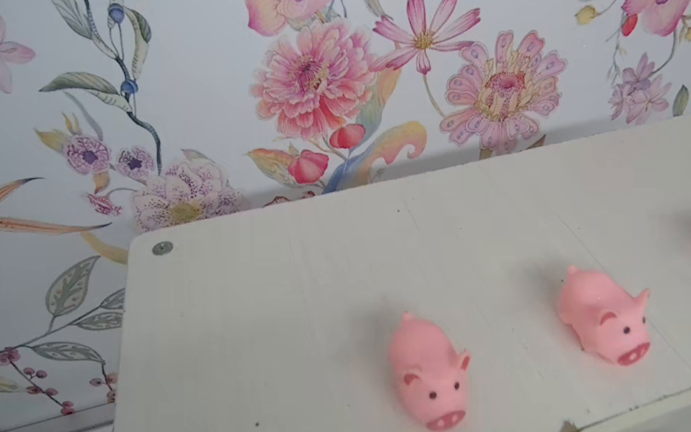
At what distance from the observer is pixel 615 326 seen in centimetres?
21.5

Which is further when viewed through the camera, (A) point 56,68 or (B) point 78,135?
(B) point 78,135

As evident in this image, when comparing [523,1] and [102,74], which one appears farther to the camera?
[523,1]

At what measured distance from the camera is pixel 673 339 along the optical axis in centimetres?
23.2

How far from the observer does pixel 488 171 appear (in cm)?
35.3

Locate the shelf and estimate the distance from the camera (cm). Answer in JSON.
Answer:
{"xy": [271, 328], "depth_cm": 26.3}

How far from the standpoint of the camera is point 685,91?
626 millimetres

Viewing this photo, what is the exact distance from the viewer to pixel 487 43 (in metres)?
0.527

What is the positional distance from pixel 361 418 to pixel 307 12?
359mm

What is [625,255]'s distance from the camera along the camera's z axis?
27.8 cm

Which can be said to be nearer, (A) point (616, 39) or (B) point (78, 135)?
(B) point (78, 135)

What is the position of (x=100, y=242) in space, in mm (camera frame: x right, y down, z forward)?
(-251, 29, 543)

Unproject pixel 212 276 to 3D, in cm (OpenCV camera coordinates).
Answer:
(-7.6, 3.4, 29.7)

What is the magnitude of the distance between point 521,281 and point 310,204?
14.7 centimetres

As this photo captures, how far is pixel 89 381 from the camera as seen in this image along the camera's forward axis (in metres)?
0.642

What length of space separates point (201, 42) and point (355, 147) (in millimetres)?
181

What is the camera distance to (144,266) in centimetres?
30.8

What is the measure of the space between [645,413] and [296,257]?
200mm
